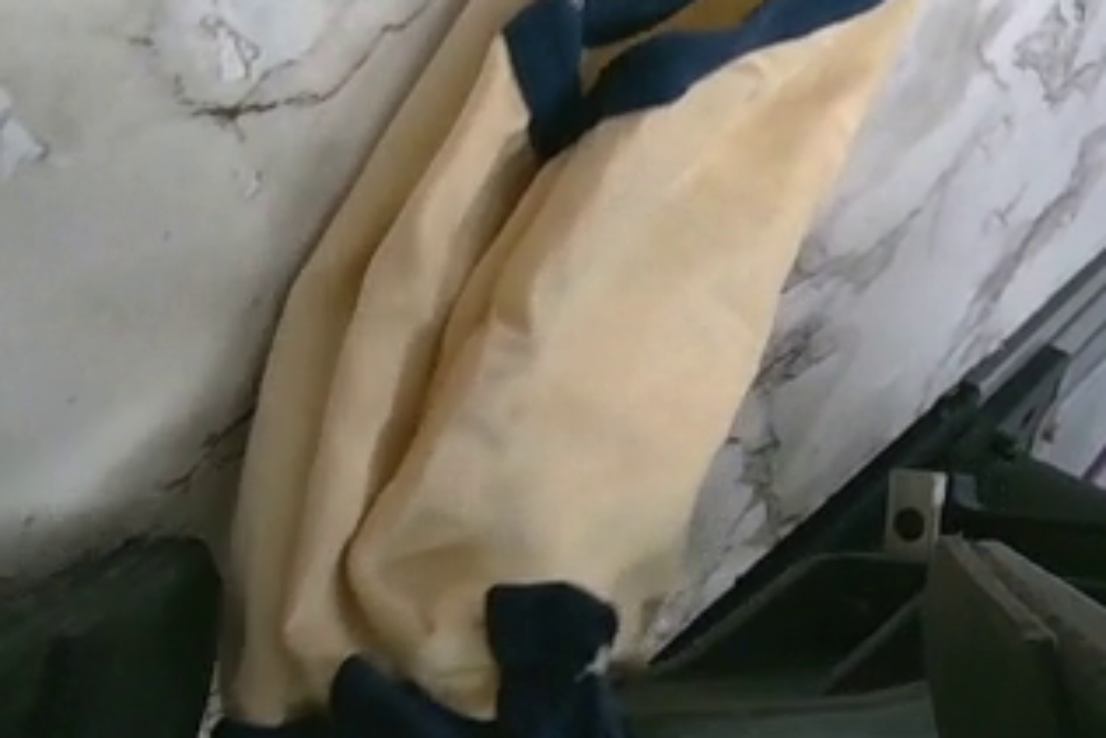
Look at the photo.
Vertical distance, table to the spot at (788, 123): 24 mm
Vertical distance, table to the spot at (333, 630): 18 mm
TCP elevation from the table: 36 mm
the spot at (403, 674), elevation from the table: 24 mm
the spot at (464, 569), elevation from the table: 25 mm
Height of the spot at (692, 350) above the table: 27 mm
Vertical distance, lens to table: 97 mm
